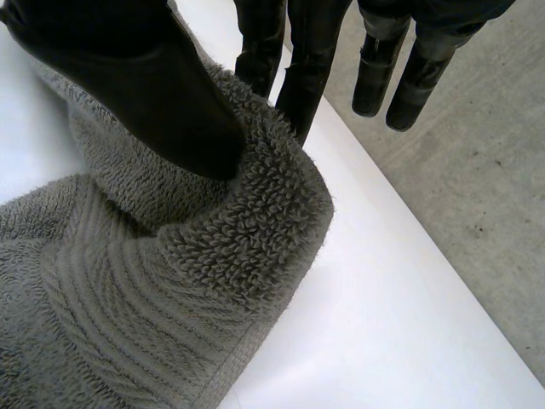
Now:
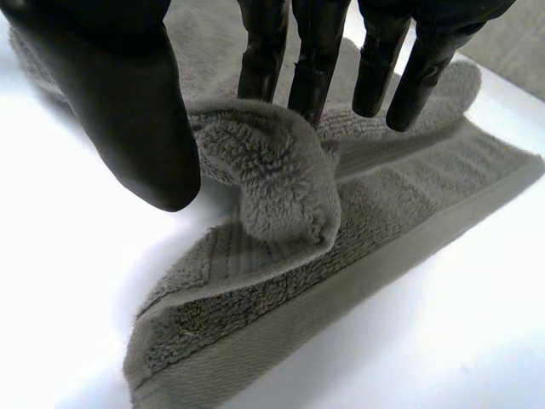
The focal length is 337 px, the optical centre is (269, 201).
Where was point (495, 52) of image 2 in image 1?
[382, 150]
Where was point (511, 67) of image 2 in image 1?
[390, 167]
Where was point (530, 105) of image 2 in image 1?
[394, 204]
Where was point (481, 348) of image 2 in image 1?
out of view
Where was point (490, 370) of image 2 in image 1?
out of view
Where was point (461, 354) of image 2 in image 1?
out of view
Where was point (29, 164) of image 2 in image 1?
out of view
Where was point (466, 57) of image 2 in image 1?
[361, 145]
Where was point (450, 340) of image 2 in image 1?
out of view
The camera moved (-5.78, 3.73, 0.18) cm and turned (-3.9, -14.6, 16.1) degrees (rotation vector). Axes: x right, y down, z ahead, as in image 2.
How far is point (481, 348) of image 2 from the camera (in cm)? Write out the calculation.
Match in image 1: out of view, so can't triangulate
Depth by eye ≈ 24.4 cm
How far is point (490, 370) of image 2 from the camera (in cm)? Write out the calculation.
Match in image 1: out of view, so can't triangulate
Depth by eye ≈ 23.5 cm
